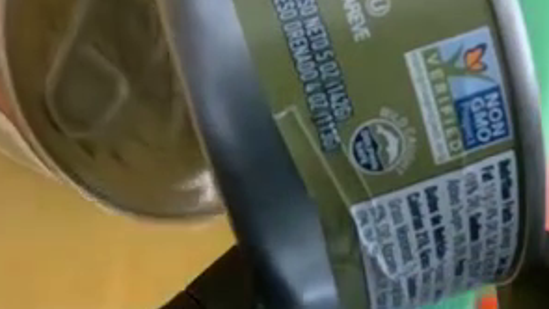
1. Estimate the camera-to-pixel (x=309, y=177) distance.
0.068 m
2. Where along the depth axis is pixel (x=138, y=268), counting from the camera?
0.185 m
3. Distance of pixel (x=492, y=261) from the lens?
0.080 m
